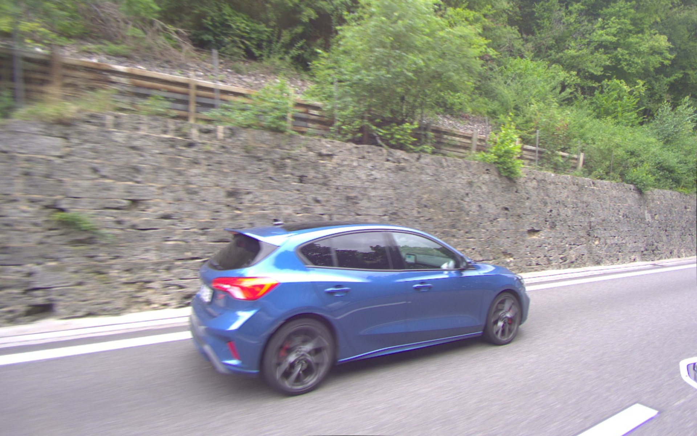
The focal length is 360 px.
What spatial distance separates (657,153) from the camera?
17.8 m

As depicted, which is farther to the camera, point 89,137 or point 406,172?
point 406,172

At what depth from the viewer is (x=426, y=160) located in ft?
29.8

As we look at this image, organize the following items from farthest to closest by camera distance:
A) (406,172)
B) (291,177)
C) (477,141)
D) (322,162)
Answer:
(477,141), (406,172), (322,162), (291,177)

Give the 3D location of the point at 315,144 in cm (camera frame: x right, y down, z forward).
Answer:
(-75, -153, 751)

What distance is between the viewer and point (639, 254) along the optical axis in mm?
14217

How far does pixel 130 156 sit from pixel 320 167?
3.37 meters

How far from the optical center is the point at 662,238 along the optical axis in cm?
1572

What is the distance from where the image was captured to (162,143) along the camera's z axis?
6.03 meters

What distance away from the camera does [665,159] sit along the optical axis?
17.2 m

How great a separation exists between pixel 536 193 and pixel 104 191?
11299 mm

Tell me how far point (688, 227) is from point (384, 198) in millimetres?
18532

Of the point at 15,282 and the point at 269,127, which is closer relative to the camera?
the point at 15,282

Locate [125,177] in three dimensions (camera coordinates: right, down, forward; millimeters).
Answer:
(-3556, -649, 5630)

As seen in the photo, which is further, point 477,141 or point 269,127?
point 477,141

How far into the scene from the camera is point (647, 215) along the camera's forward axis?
15.4m

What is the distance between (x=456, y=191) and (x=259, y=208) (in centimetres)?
532

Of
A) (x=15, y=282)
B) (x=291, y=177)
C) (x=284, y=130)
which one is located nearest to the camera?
(x=15, y=282)

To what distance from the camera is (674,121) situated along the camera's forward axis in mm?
20810

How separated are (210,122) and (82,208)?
2.84m

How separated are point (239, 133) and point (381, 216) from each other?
341 cm

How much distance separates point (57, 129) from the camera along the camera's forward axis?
5331 mm

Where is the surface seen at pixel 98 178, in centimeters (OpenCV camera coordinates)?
(-387, -62, 547)
